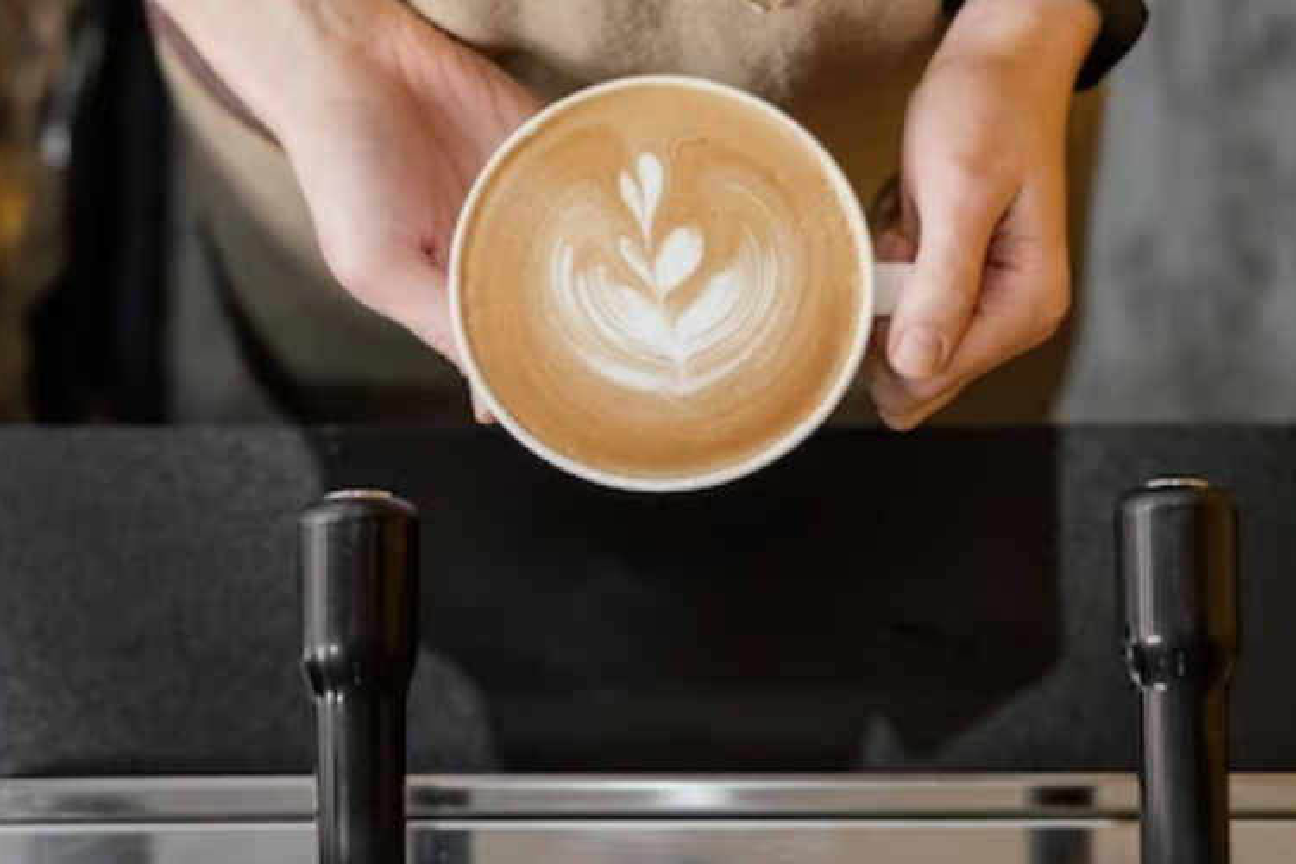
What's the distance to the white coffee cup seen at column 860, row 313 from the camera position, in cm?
Roughly 98.2 centimeters
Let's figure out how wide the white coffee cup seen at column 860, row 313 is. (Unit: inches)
Roughly 4.5 inches
